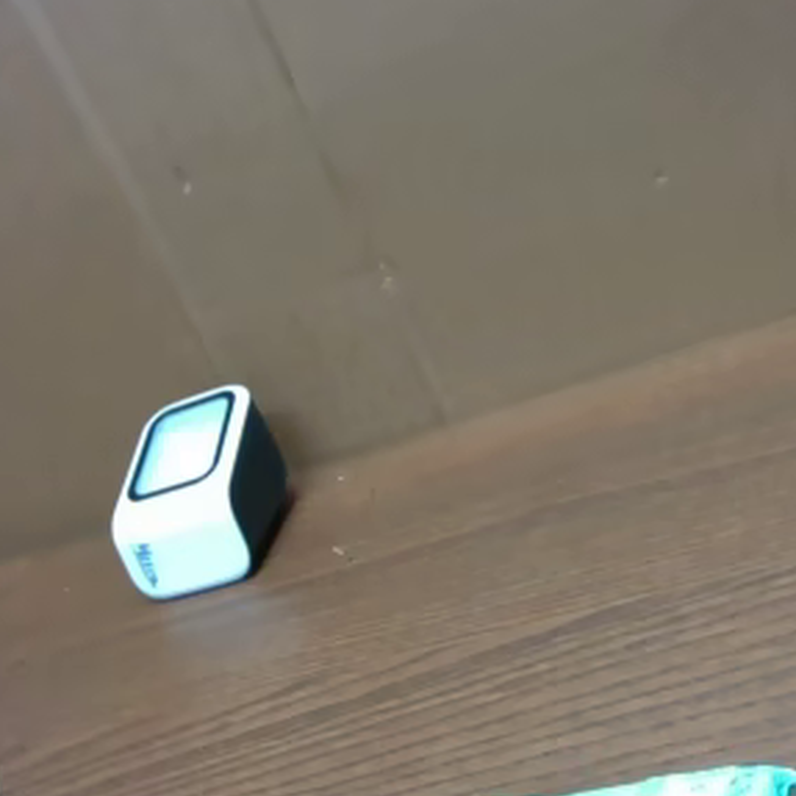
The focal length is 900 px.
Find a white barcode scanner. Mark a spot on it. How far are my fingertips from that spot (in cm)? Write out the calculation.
Where the fingertips would meet: at (458, 770), depth: about 9.5 cm
White barcode scanner: at (206, 486), depth: about 55.4 cm
Forward = object depth - fingertip depth = 55.4 - 9.5 = 45.9 cm
Right of the fingertips: about -15.6 cm
Down from the fingertips: about -0.6 cm
Total distance = sqrt(forward^2 + right^2 + down^2) = sqrt(45.9^2 + (-15.6)^2 + (-0.6)^2) = 48.5 cm
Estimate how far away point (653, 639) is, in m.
0.374
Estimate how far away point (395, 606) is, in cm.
47.5
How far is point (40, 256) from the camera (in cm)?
64.4
